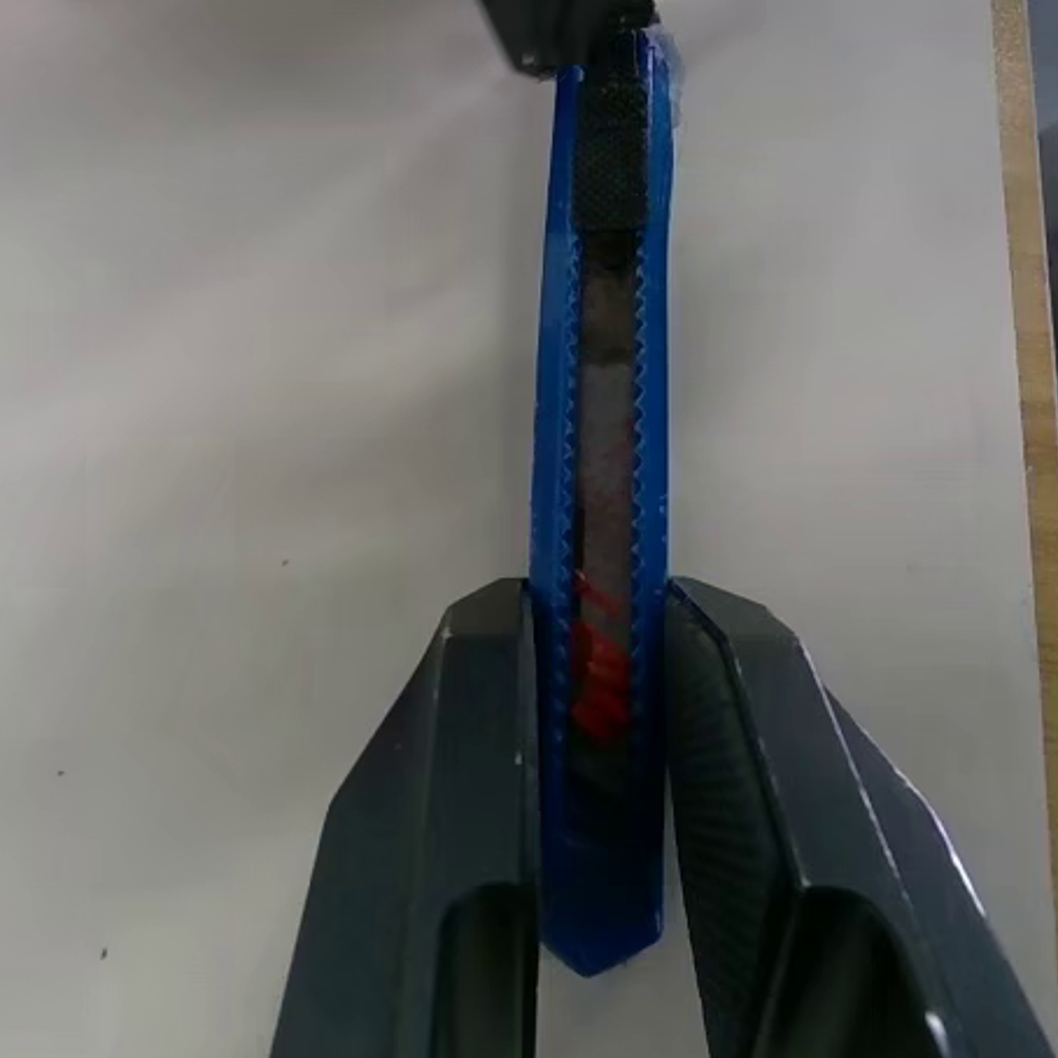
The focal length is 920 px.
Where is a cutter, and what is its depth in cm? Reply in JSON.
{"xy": [602, 457], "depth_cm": 9.9}
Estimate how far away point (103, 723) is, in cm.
10.2
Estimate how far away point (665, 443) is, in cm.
10.0
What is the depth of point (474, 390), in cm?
11.7
